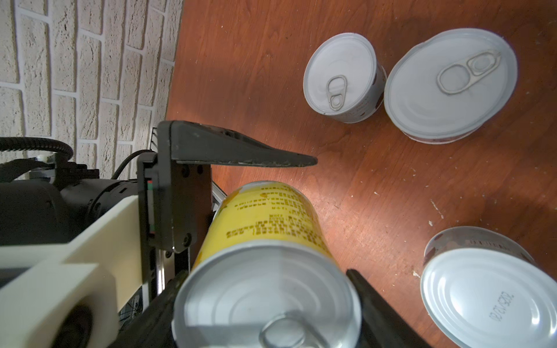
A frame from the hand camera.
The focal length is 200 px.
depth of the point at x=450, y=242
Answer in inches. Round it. 6 in
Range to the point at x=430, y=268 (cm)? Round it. 16 cm
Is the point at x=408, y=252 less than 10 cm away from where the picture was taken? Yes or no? no
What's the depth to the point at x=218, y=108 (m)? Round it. 0.44 m
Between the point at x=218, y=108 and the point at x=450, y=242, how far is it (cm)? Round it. 42 cm
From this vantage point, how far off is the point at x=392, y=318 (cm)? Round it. 6 cm
